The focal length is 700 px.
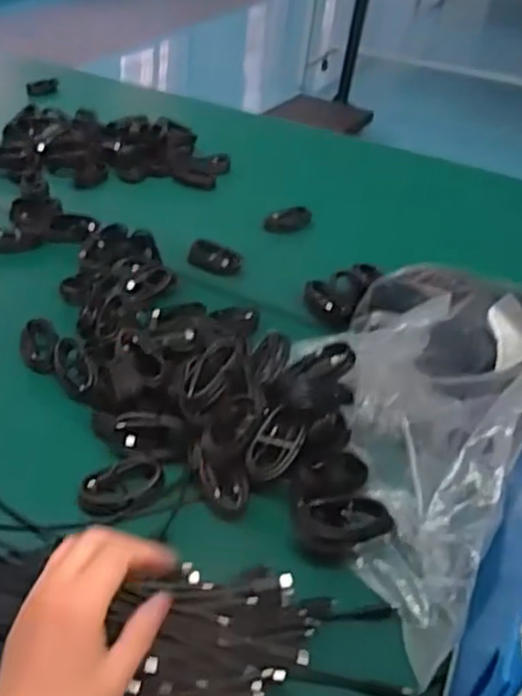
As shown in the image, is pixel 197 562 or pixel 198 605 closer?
pixel 198 605

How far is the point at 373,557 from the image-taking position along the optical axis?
1.891 ft

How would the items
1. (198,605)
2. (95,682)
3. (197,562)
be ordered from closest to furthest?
(95,682)
(198,605)
(197,562)

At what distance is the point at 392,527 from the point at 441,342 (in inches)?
7.94

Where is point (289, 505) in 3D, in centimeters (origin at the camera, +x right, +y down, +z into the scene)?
(1.9, 13.5, 60.7)

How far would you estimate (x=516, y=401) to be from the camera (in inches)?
23.03

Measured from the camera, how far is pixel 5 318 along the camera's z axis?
781 millimetres

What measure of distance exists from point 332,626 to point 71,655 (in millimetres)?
232

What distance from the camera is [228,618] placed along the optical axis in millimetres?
477

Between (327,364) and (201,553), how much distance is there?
8.23 inches

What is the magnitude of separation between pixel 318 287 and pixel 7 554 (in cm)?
49.8

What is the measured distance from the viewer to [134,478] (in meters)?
0.59

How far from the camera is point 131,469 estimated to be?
595mm

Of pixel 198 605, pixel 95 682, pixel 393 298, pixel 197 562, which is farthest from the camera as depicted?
pixel 393 298

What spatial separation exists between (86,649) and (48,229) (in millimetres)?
664

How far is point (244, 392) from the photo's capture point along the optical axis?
2.140 feet

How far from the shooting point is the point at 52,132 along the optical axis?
1.09 m

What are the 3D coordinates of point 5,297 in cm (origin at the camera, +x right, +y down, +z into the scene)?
(-31.3, -6.2, 80.6)

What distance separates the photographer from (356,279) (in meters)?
0.88

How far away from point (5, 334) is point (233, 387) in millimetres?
292

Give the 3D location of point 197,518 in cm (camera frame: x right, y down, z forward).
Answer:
(-5.7, 14.0, 57.0)

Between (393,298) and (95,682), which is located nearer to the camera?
(95,682)
